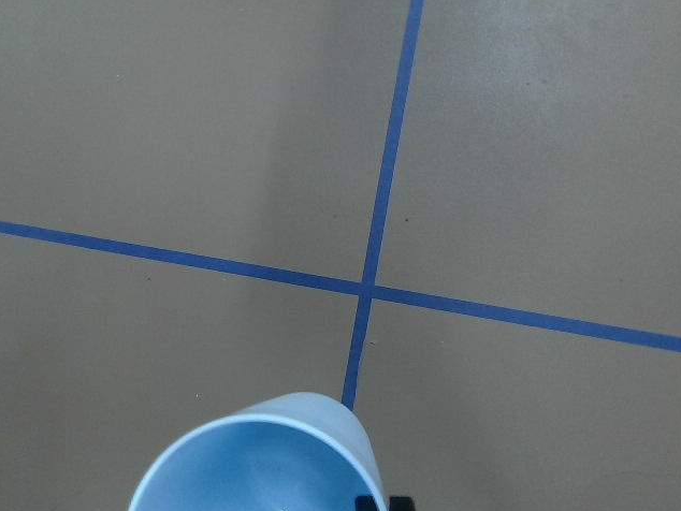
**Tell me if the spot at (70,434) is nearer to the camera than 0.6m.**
yes

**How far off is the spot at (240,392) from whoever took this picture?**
0.388m

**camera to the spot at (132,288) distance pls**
0.404m

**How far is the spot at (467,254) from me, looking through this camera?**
0.362m

